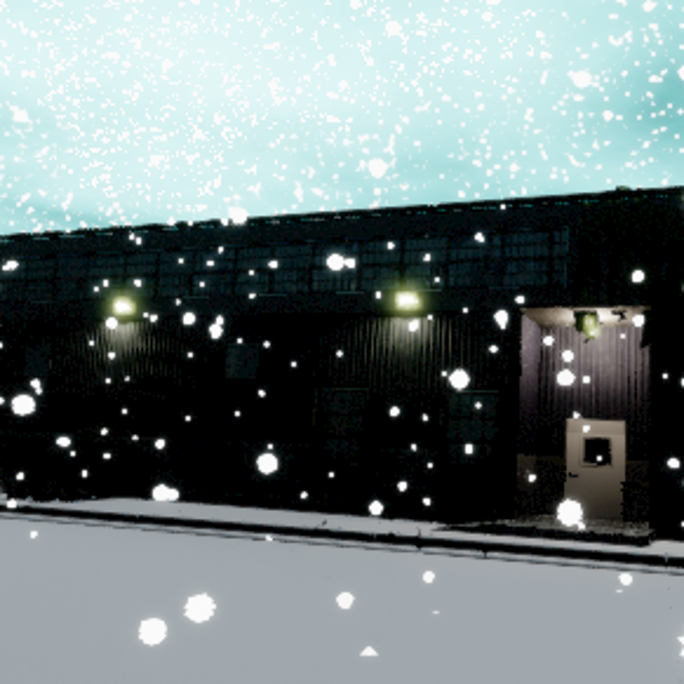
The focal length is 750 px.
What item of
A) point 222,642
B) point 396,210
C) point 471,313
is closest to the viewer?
point 222,642

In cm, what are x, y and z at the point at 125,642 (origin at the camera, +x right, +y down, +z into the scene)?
(-188, 270, 692)

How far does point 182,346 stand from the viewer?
22.2 m

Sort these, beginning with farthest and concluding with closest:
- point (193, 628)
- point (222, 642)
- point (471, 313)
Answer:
point (471, 313)
point (193, 628)
point (222, 642)

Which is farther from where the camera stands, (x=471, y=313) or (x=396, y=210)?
(x=396, y=210)

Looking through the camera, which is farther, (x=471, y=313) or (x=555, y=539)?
(x=471, y=313)

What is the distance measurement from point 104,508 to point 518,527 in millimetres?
9557

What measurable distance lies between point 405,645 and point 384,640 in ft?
0.86

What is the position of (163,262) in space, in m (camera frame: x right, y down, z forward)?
(-5.05, -2.28, 23.16)

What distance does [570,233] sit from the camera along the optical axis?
689 inches

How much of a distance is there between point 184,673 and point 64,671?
89 cm

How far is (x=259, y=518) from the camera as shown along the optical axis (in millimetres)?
17127

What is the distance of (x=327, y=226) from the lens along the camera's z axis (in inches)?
811

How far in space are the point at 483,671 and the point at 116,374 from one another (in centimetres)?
1869

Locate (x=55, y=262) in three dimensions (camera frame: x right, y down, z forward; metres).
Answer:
(-8.71, -2.41, 25.09)

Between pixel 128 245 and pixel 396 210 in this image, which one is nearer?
pixel 396 210

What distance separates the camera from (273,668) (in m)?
6.09

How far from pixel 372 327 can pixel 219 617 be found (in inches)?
476

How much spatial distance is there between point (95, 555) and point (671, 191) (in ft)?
45.4

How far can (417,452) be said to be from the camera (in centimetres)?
1837

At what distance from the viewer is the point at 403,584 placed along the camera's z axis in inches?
411

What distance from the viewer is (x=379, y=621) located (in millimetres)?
7939

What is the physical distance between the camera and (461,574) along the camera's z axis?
11.4 meters
